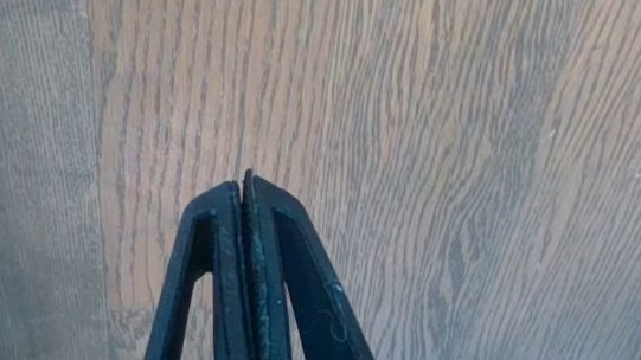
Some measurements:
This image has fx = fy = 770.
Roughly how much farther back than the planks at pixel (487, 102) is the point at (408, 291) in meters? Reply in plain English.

How much farther the point at (408, 291) is than the planks at pixel (487, 102) from the camera: 0.074 meters.

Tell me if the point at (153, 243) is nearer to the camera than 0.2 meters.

No

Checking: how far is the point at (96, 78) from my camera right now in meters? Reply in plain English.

The depth of the point at (96, 78) is 0.384 meters.

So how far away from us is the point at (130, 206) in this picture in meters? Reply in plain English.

The point at (130, 206) lies at roughly 0.433 meters from the camera.

